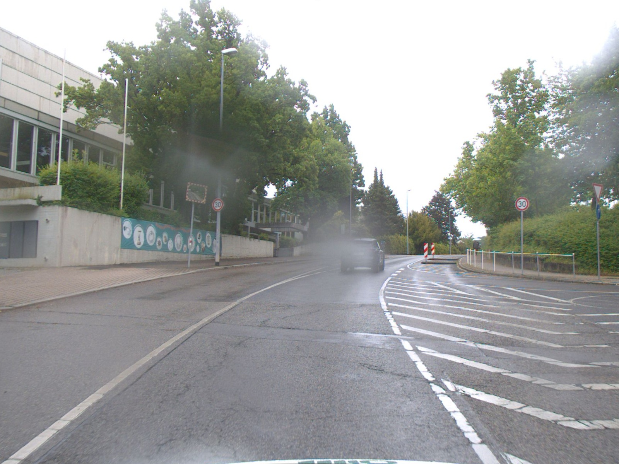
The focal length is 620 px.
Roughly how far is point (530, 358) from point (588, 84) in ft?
98.9

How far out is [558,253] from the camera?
30.0m

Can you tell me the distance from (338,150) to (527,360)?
2151 inches

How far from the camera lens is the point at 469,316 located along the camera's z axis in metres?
11.8

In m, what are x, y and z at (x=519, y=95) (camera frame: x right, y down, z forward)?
(16.34, -10.12, 48.32)

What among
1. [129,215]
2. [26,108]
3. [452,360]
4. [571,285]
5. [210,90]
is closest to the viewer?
[452,360]

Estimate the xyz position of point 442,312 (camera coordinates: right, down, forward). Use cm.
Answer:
(266, 152, 1244)

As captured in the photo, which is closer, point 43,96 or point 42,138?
point 42,138

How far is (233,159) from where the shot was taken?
3343 cm

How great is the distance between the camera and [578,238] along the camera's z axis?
28.5m

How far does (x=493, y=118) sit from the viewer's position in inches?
1959

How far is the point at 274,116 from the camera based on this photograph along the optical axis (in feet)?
122

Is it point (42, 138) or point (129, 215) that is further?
point (42, 138)

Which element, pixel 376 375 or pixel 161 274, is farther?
pixel 161 274

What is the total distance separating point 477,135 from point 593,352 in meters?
67.9

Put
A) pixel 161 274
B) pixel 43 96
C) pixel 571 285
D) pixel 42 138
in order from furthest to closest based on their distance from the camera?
pixel 43 96 > pixel 42 138 > pixel 161 274 > pixel 571 285

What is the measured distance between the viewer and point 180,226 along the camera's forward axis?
117 feet

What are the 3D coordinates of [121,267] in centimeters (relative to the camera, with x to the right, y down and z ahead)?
(-797, 142, 2657)

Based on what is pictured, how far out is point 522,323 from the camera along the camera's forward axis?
10915 mm

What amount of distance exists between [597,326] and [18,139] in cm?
3459

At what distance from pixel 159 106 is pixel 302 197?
26394 mm

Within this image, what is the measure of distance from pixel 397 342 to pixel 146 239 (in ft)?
82.3

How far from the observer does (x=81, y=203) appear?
27.3 meters
